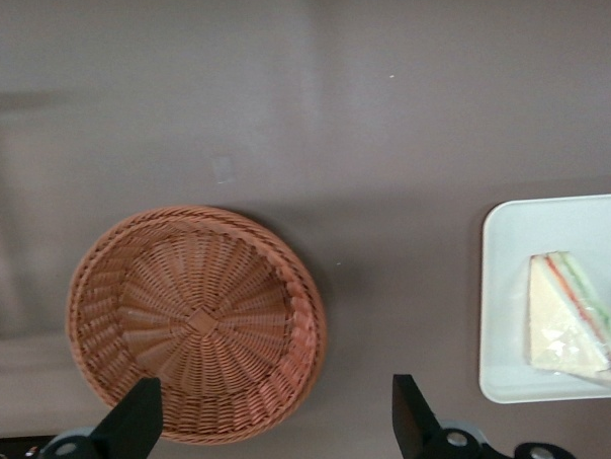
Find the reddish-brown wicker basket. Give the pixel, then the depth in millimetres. (194, 322), 483 millimeters
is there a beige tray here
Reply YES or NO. YES.
